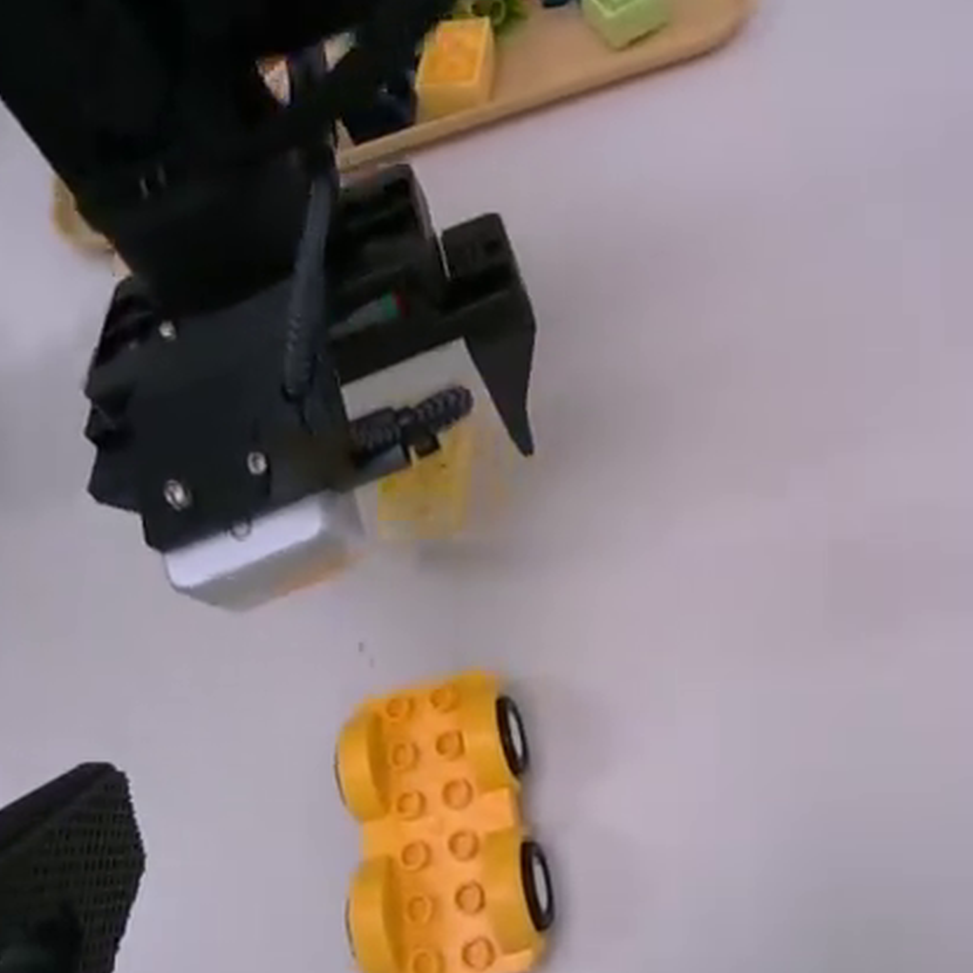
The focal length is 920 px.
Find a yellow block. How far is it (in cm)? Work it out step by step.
Location: (458, 73)
Endpoints: (418, 69), (493, 69)
Span in the image = 493 − 418 = 75 px
Physical span ≈ 3.8 cm
Distance from the camera = focal length × physical span ÷ span in the image = 920 × 3.8 ÷ 75 = 46.6 cm
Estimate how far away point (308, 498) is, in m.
0.20
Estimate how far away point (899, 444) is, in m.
0.35
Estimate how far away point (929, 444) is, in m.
0.34
